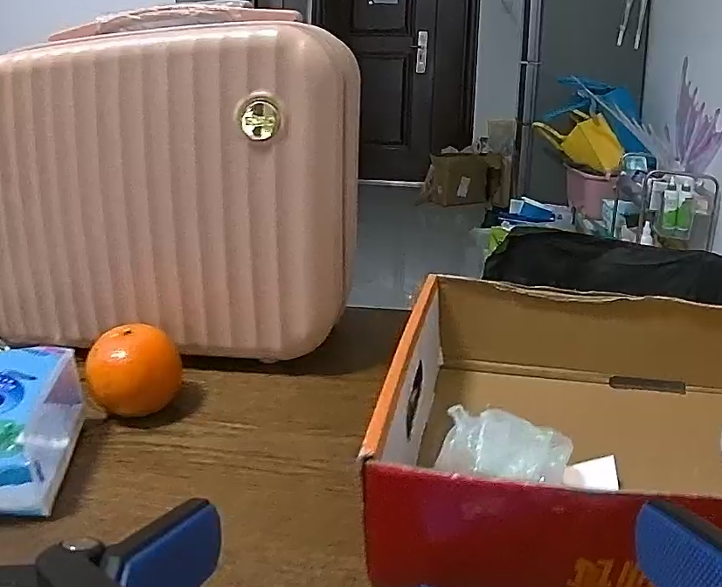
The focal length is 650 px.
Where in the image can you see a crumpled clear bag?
[500,442]

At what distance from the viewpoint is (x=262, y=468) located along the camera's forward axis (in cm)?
35.5

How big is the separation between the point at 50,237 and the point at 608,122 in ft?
7.863

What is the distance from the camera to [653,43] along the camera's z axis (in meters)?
2.505

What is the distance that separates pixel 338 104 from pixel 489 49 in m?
4.351

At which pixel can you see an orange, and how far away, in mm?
(135, 369), 384 mm

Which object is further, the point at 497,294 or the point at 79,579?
the point at 497,294

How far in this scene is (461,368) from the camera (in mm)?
459

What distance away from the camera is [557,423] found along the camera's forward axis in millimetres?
394

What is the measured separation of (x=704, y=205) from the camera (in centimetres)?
176.8

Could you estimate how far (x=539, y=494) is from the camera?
0.227 metres

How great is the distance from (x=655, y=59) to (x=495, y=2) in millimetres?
2050

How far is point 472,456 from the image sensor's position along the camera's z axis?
27.9 centimetres

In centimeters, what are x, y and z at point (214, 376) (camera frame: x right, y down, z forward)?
(-10.5, 5.8, 45.6)

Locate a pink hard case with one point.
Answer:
[155, 197]

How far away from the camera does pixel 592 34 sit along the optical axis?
2.627 metres

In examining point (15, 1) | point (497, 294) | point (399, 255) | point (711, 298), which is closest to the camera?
point (497, 294)

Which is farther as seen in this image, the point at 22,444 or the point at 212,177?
the point at 212,177

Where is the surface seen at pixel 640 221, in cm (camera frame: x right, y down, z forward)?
(86.0, -23.4, 189.6)

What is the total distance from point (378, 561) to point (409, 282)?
2.664 meters
